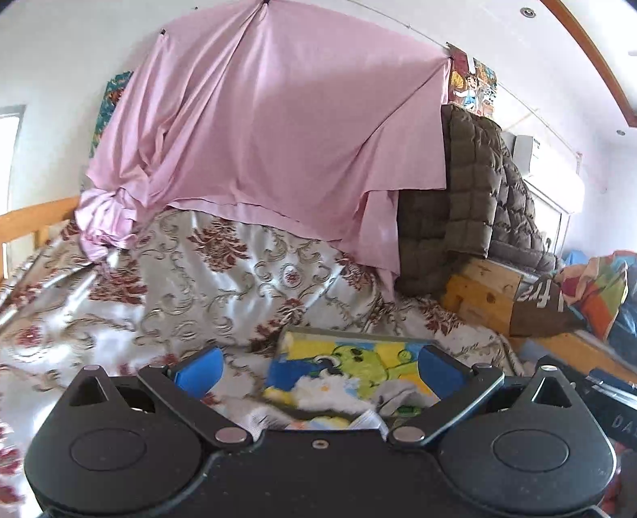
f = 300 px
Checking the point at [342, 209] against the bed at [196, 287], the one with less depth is the bed at [196, 287].
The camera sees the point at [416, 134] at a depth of 90 centimetres.
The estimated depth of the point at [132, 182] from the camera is 86 centimetres.
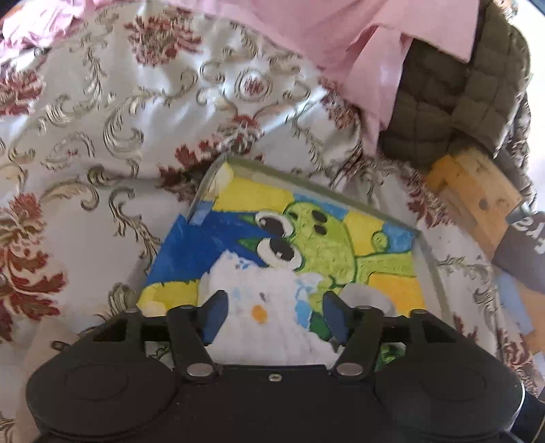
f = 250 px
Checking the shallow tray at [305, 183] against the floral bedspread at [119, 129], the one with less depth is the floral bedspread.
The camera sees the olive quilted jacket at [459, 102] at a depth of 41 centimetres.
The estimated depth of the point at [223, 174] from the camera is 32 centimetres.
